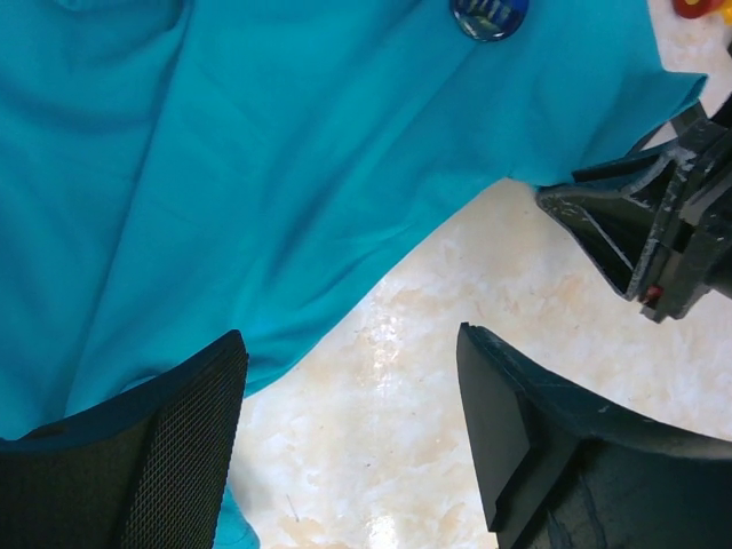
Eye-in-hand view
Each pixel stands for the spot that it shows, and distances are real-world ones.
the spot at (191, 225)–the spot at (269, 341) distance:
0.070 metres
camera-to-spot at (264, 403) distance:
0.265 metres
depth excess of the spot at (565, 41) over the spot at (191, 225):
0.053 metres
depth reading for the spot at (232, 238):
0.242 metres
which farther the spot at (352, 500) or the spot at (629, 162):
the spot at (352, 500)
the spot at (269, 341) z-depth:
0.257 metres
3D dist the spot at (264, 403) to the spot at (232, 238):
0.091 metres
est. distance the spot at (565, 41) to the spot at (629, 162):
0.090 metres
